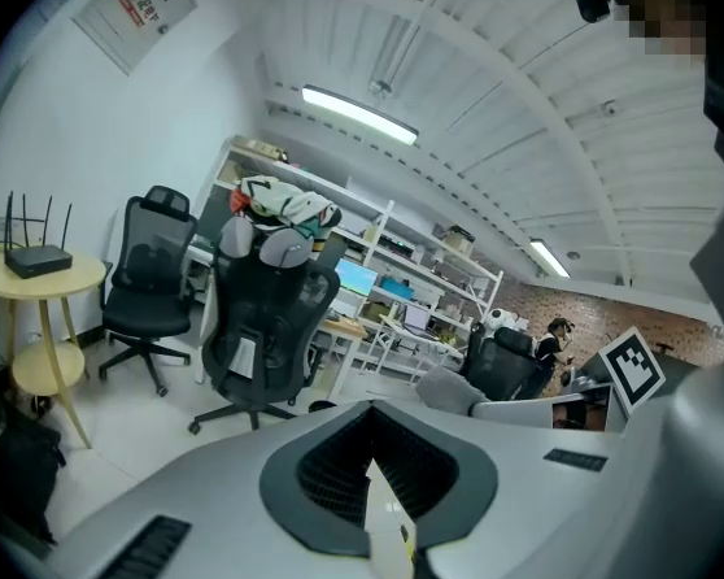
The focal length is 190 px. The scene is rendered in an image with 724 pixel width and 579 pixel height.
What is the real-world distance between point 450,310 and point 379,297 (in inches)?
47.89

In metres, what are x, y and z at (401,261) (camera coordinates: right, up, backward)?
(0.503, 0.361, -2.451)

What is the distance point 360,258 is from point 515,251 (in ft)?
11.71

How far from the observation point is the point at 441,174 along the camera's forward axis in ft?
8.90

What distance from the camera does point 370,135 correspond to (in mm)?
2501

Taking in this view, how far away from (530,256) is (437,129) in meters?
3.58

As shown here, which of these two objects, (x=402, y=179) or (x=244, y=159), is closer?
(x=244, y=159)

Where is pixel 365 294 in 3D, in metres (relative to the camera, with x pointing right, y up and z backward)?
(0.026, -0.037, -1.635)

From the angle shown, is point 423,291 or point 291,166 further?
point 423,291

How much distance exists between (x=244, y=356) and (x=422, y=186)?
3.34m

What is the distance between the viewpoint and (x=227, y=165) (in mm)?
1864

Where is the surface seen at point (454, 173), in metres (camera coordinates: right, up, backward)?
(1.387, 1.793, -2.564)

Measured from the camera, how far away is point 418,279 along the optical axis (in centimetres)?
290.4

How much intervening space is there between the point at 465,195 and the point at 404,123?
1900 mm

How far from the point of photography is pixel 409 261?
2.47m

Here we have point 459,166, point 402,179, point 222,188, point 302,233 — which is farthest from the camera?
point 402,179

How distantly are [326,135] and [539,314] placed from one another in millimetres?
5647

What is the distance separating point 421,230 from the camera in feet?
7.99

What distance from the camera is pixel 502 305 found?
4.43 meters

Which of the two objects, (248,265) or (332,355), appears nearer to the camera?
(248,265)

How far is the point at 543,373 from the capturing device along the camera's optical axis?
6.556ft

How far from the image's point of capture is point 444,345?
7.289 feet

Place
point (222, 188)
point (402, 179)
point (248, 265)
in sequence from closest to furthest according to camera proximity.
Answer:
point (248, 265) < point (222, 188) < point (402, 179)
